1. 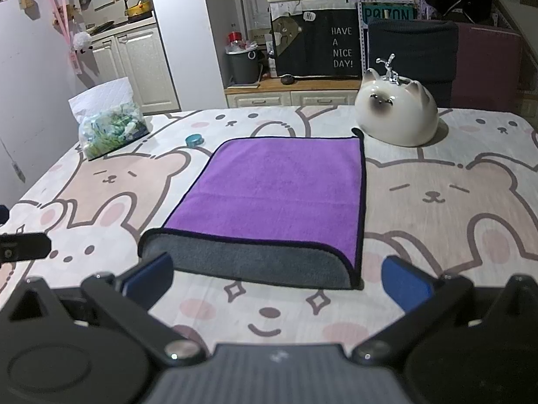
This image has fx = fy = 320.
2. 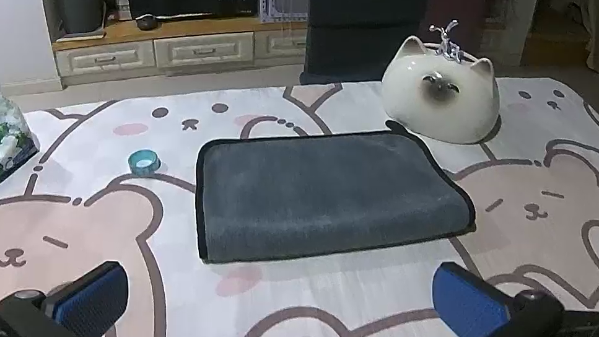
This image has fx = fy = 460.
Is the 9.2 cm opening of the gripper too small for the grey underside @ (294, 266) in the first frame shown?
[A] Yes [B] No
B
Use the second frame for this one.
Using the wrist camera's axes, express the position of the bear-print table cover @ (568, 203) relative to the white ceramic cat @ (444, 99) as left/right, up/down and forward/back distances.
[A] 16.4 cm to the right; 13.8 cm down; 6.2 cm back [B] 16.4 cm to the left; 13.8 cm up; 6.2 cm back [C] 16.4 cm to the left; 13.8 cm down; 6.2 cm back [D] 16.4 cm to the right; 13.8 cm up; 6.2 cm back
A
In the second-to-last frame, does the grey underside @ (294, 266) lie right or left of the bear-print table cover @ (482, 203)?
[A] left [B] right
A
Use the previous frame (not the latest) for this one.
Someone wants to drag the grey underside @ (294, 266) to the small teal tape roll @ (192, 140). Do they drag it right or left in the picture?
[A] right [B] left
B
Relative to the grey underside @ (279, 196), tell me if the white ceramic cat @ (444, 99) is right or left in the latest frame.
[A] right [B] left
A
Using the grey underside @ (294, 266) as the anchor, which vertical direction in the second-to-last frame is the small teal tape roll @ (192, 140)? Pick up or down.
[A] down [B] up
B
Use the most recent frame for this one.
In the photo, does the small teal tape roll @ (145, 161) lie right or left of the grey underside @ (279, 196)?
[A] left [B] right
A
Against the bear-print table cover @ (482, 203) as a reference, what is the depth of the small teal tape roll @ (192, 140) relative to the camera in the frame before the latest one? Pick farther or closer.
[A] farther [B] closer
A
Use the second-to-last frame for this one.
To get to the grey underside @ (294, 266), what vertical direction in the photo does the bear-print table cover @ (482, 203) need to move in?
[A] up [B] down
B
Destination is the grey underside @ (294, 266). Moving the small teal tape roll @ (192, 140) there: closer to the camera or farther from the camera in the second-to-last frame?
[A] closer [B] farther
A
